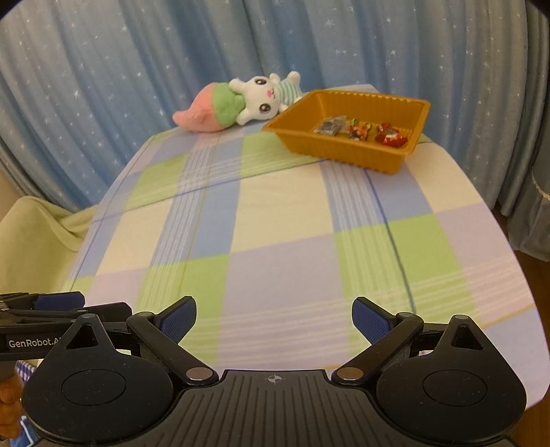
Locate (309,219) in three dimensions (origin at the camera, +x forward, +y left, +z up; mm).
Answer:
(366, -51, 26)

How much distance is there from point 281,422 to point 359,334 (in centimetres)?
22.8

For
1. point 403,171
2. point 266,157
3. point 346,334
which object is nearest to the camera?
point 346,334

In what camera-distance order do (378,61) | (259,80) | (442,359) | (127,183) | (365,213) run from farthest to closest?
(378,61) → (127,183) → (259,80) → (365,213) → (442,359)

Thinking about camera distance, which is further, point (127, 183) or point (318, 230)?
point (127, 183)

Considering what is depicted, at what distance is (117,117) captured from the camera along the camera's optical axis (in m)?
0.810

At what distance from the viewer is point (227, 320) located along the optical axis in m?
0.295

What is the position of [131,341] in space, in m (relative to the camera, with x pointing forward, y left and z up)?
(0.080, 0.053, -0.038)

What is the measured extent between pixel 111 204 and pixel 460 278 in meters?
0.738

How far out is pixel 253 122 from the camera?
64.0cm

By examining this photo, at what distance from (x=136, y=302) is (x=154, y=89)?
0.770 m

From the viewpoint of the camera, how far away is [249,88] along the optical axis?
1.874 feet

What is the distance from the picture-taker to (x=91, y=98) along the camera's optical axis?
0.721 meters

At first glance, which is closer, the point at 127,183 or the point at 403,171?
the point at 403,171

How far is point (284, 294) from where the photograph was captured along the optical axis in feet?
0.984

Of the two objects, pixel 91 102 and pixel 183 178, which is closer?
pixel 183 178

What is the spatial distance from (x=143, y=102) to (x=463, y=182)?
999 millimetres

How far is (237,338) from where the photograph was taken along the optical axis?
277 mm

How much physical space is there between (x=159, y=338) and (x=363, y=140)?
1.502 ft

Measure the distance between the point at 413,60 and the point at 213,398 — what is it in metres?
1.054

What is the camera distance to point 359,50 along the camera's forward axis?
621 millimetres

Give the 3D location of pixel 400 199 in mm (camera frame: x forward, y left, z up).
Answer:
(346, -187, 57)

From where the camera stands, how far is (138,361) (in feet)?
0.186
